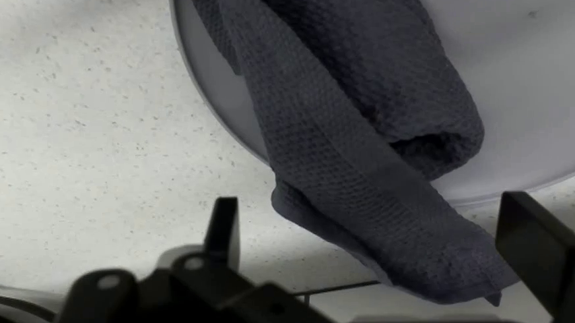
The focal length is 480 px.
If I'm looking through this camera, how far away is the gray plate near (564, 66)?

25.1 cm.

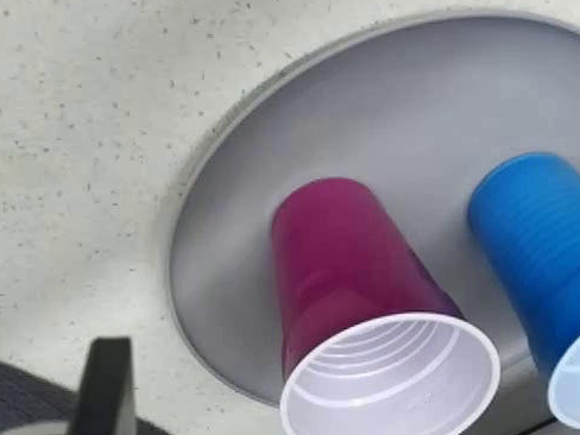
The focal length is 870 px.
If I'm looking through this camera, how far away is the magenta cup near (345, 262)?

37.2 cm.

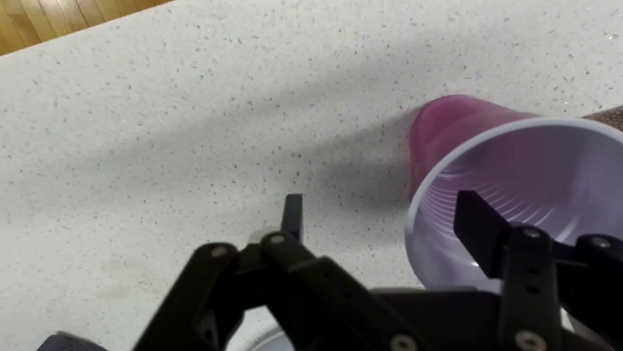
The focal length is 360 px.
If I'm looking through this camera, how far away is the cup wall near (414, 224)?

14.4 cm.

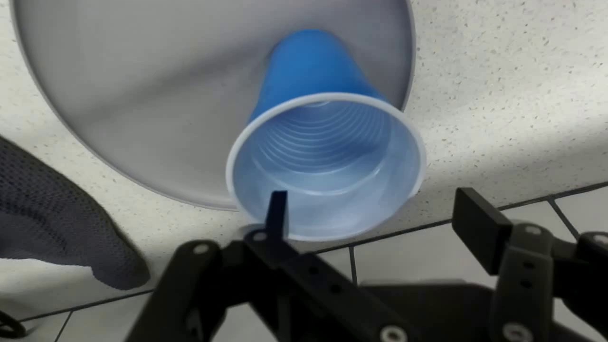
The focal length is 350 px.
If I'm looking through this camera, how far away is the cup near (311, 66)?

16.6 cm.

